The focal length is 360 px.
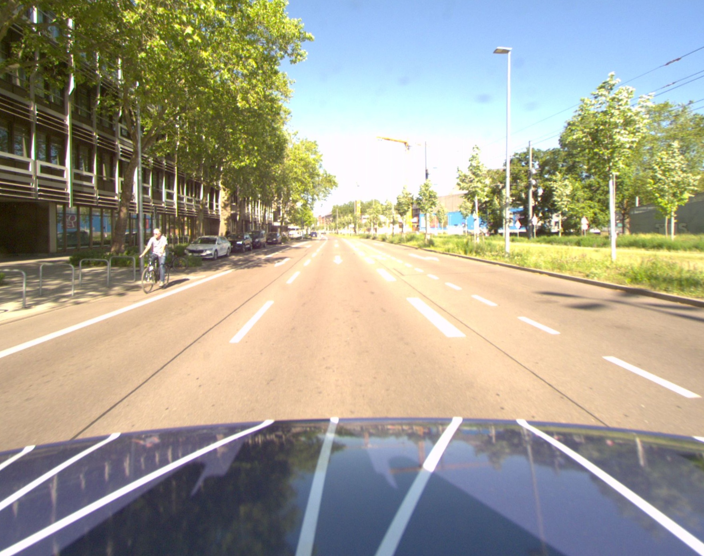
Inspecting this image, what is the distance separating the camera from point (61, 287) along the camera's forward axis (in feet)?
37.0

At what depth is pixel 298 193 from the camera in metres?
45.9

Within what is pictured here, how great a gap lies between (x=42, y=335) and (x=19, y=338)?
1.06ft

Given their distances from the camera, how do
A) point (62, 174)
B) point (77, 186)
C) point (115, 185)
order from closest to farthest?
point (62, 174) → point (77, 186) → point (115, 185)

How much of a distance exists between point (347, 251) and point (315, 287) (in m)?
18.1

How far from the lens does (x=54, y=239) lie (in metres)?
20.8

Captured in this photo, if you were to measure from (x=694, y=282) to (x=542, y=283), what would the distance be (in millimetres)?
3077

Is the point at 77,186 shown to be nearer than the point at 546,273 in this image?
No

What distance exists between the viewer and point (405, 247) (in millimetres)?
30818

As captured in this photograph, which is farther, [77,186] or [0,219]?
[77,186]

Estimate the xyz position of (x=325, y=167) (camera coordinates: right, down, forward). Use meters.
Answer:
(-4.42, -18.21, 57.73)

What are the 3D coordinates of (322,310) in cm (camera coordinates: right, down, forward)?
(-63, 65, 770)

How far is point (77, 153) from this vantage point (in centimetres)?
2226

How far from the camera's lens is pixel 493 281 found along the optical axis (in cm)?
1135

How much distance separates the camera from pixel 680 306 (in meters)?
7.07

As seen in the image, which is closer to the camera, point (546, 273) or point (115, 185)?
point (546, 273)

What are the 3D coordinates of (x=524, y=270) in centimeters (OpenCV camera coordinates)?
(576, -30, 1260)

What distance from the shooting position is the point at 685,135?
51415mm

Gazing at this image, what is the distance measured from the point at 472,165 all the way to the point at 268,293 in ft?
49.6

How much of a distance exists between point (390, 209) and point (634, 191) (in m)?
36.5

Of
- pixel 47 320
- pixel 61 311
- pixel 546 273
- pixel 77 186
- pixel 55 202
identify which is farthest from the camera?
pixel 77 186

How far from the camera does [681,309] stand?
699cm

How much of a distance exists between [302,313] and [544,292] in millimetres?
6011
